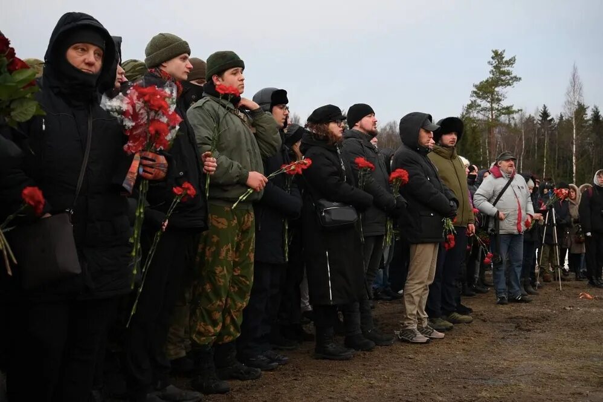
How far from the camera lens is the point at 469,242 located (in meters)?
11.6

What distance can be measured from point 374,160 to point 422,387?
9.97ft

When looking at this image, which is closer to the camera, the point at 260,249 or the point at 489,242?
the point at 260,249

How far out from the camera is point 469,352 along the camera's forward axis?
23.3 ft

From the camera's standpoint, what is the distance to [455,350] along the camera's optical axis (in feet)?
23.4

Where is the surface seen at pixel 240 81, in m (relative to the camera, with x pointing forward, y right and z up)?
(5.78, -0.52, 1.02)

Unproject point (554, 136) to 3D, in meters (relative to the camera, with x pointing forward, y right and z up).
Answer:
(71.94, 26.77, 6.78)

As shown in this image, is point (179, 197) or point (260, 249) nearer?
point (179, 197)

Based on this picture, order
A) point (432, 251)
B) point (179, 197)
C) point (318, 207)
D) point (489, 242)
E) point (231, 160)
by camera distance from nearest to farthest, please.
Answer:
point (179, 197) → point (231, 160) → point (318, 207) → point (432, 251) → point (489, 242)

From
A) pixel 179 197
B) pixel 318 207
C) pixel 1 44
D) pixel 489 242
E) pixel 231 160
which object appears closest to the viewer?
pixel 1 44

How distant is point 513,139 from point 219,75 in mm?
64807

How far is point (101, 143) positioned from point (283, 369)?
3315 millimetres

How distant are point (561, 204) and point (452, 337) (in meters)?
7.93

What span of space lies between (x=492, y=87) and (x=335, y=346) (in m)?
49.9

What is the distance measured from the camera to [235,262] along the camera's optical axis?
5398 mm

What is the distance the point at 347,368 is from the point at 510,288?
18.7 feet

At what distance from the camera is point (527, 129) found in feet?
240

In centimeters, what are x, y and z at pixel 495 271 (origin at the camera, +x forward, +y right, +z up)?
(1075, 307, -111)

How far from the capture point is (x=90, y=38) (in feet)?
11.5

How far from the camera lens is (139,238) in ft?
12.7

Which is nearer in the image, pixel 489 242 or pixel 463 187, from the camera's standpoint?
pixel 463 187

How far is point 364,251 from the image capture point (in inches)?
293

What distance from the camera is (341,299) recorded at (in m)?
6.45
